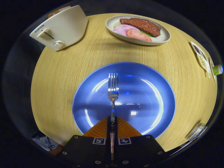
From the camera, how far is the spot at x=53, y=73? 193 millimetres
From the camera, how far is the silver fork located at x=113, y=89? 144 millimetres
From the camera, how far is the blue plate located at x=148, y=93? 144 millimetres
From the camera, how far is the round wooden table located at x=66, y=70? 186 millimetres
From the camera, how far is the spot at x=69, y=131? 165 millimetres
From the camera, how far is the spot at x=127, y=77? 152 millimetres
